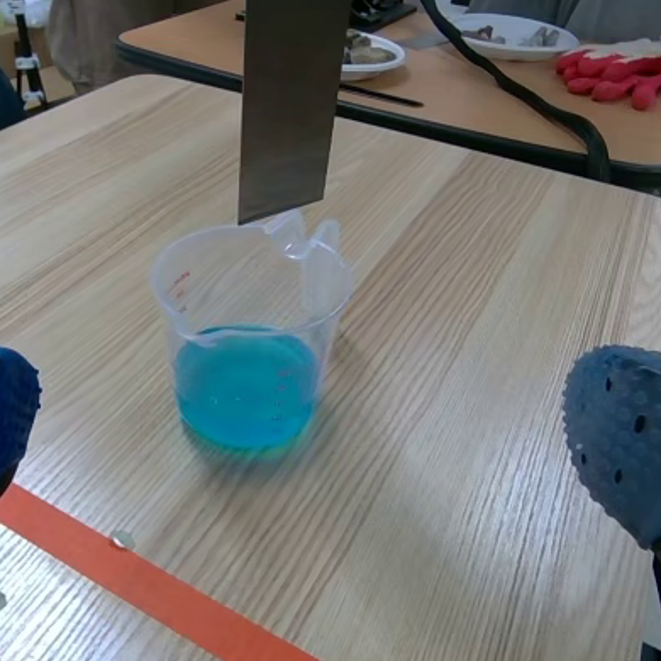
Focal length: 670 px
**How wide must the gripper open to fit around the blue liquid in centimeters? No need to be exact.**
7 centimetres

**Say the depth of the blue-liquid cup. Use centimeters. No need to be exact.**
37 centimetres

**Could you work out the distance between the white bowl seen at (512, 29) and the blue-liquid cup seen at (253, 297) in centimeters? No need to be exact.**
81 centimetres

